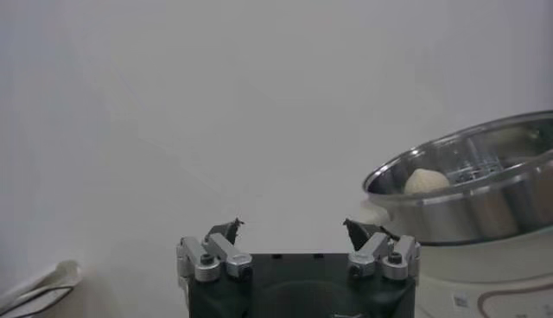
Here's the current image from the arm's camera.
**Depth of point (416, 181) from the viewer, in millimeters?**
492 millimeters

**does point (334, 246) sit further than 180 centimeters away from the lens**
No

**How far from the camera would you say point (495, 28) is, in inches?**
30.6 inches

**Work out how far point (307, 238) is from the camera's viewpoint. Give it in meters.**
0.731 meters

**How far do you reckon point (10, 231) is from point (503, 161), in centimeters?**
102.4 centimeters

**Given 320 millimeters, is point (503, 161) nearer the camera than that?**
No

